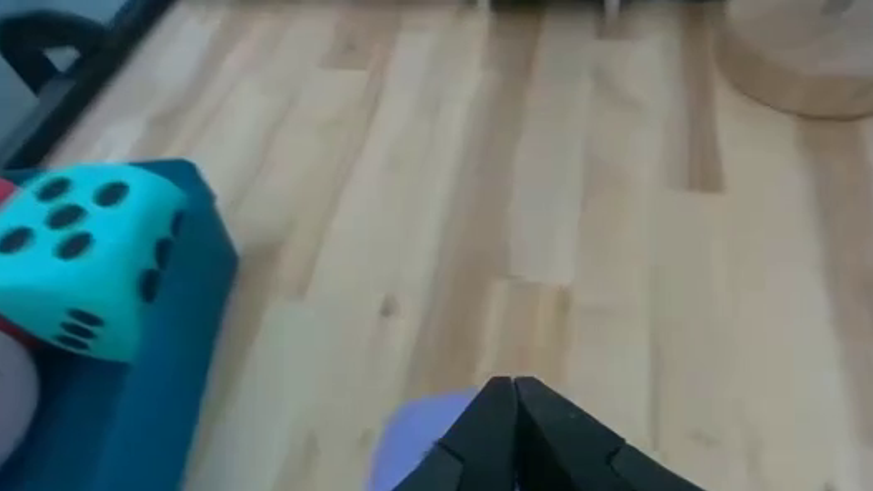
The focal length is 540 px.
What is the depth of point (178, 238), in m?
0.269
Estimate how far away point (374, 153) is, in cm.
37.7
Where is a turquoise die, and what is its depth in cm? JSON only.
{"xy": [75, 239], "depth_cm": 24.5}
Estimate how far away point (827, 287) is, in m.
0.290
